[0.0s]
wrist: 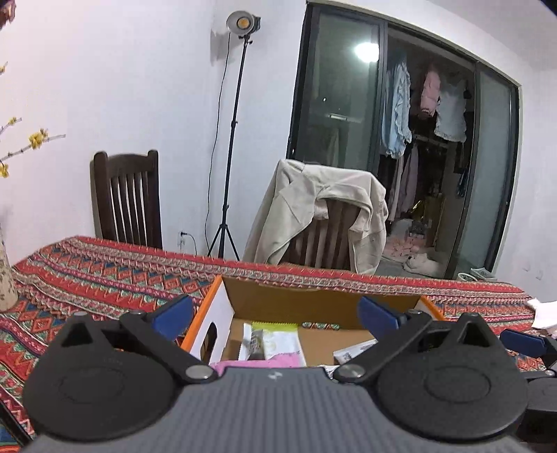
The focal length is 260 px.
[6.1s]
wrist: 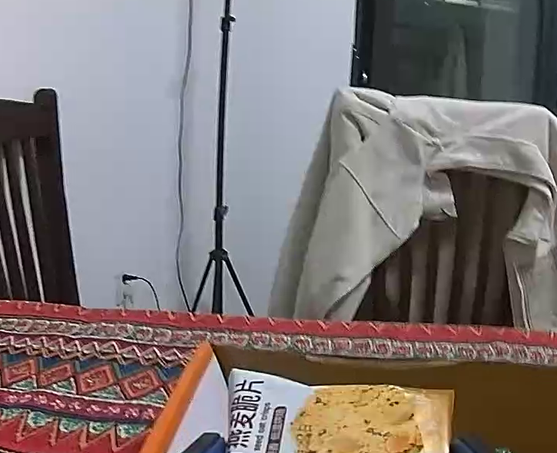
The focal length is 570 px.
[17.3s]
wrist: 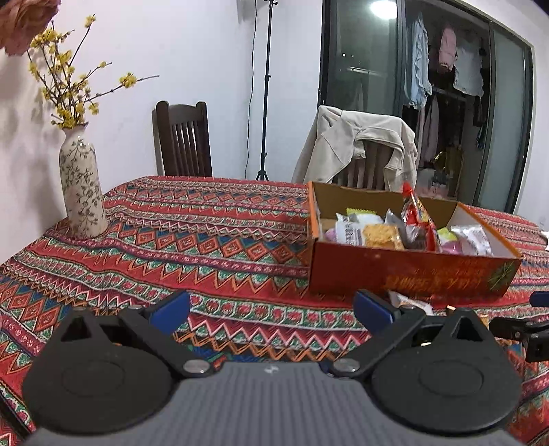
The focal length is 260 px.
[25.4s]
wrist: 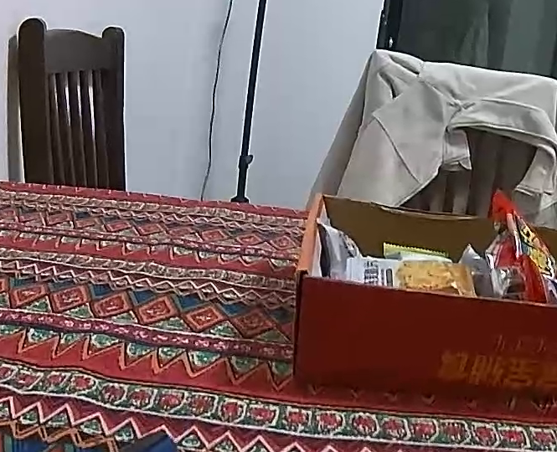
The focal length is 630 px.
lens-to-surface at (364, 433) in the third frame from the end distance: 13.9 cm
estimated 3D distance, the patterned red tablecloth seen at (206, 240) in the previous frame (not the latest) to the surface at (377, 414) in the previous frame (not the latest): 36.7 cm
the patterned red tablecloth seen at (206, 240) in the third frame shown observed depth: 38.5 cm
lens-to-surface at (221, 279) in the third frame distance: 30.4 cm
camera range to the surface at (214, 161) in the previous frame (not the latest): 133.5 cm
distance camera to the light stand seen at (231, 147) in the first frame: 164.0 cm
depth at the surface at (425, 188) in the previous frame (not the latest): 325.0 cm
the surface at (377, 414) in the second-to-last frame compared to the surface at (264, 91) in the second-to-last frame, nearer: the surface at (377, 414) in the second-to-last frame
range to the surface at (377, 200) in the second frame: 103.0 cm
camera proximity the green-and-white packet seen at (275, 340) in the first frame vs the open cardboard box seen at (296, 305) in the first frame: the green-and-white packet
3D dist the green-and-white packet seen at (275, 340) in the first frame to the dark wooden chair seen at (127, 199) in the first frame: 79.5 cm
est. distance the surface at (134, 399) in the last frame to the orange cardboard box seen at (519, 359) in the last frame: 23.1 cm
